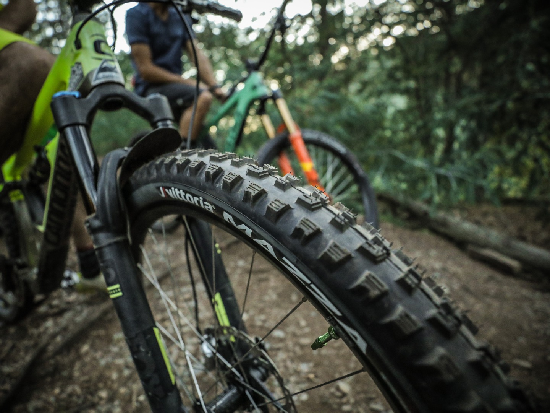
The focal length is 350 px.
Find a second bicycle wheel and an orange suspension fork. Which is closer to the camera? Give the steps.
Second bicycle wheel: pixel (329, 171), depth ≈ 181.7 cm
Orange suspension fork: pixel (298, 145), depth ≈ 160.7 cm
Compare the depths: 160.7 < 181.7
Closer: orange suspension fork
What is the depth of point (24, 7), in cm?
123.0
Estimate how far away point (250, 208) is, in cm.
63.5
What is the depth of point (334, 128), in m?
2.37
